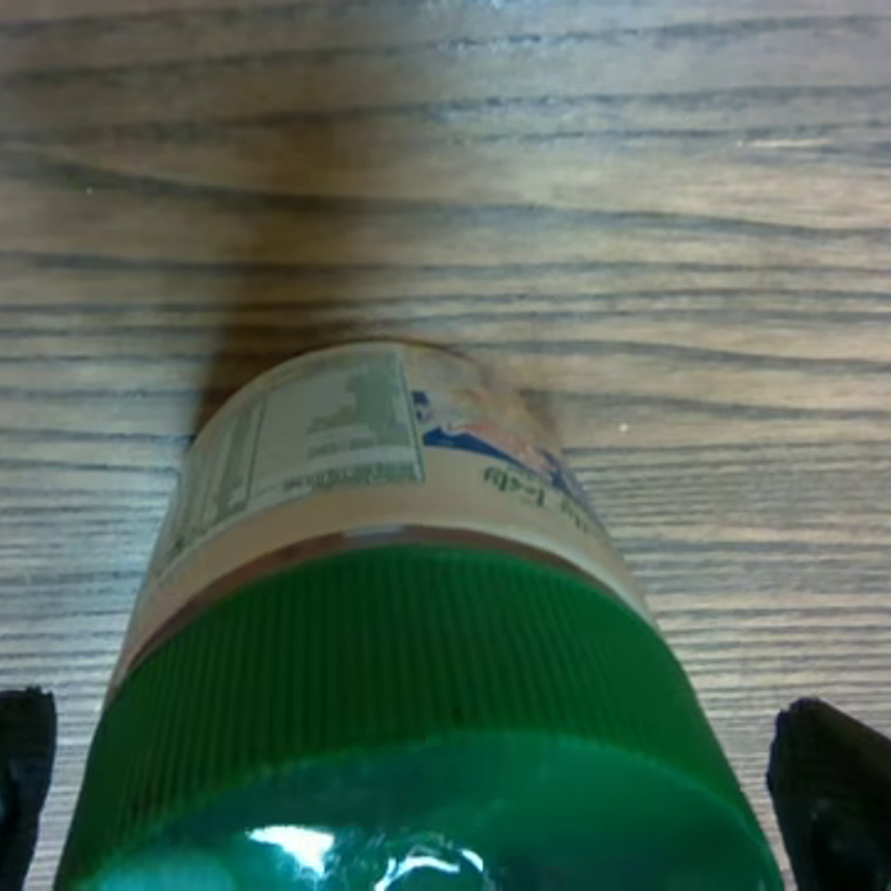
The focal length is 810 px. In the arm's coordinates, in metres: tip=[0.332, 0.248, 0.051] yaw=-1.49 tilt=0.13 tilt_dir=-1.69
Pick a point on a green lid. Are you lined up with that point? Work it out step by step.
Green lid: pixel (412, 746)
Spot straight below the gripper: (376, 501)
Offset right in the picture: about -0.003 m
Offset up in the picture: about 0.024 m (measured parallel to the ground, though from here the point appears below the landing spot)
Picture right, in the arm's axes = (cos(yaw), sin(yaw)) = (cos(-1.49), sin(-1.49)) = (0.081, -0.997)
Picture up, in the arm's axes = (-sin(yaw), cos(yaw)) = (0.997, 0.081)
Move = offset right * picture right + offset up * picture up = -0.003 * (0.081, -0.997) + 0.024 * (0.997, 0.081) = (0.024, 0.005) m
Goal = tip + move = (0.332, 0.248) + (0.024, 0.005) = (0.356, 0.253) m
Length of the move = sqrt(0.024^2 + 0.005^2) = 0.025 m
Lined up (within 0.02 m)? 0.025 >= 0.02, so no
